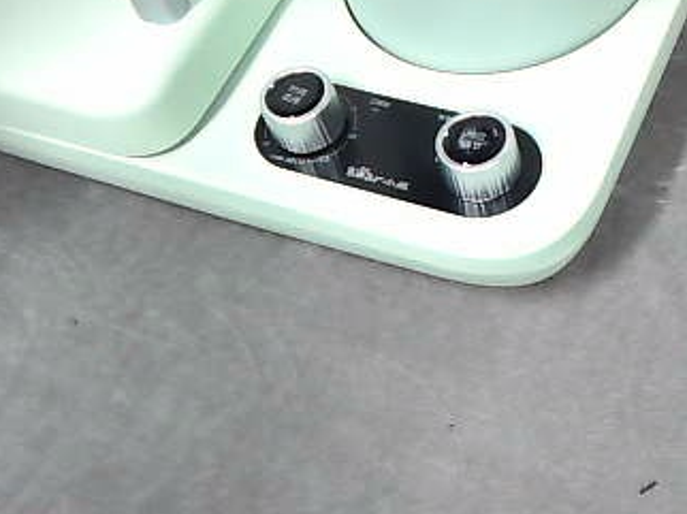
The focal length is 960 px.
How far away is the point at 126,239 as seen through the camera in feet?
1.67

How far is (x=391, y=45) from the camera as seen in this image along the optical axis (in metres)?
0.45

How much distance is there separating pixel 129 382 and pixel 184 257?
70 mm

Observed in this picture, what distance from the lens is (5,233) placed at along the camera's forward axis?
20.93 inches

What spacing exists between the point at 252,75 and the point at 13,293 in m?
0.16

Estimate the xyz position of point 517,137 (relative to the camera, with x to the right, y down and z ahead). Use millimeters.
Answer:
(73, -51, 407)

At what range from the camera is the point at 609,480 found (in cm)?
37.1

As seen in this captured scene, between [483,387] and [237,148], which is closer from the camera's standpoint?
[483,387]

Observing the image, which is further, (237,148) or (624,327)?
(237,148)

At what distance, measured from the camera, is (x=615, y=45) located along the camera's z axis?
42.1 cm

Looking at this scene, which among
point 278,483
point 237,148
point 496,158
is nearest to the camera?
point 496,158

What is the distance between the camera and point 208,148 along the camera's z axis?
452 millimetres

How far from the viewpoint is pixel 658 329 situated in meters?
0.40

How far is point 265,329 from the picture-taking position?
0.46m

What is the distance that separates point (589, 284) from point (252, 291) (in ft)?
0.53

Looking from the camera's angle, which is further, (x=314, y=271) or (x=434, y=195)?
(x=314, y=271)

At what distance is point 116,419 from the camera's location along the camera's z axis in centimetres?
45.2

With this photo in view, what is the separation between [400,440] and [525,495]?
2.37 inches

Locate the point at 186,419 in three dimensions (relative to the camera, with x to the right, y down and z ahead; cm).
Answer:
(-7.0, 7.3, 44.2)

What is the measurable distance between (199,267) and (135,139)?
0.233 feet

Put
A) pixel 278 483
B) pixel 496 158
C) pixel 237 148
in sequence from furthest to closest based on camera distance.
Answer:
pixel 237 148
pixel 278 483
pixel 496 158

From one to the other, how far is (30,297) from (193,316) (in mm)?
88

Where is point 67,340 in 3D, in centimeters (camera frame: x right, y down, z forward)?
(-13.0, 4.1, 48.4)
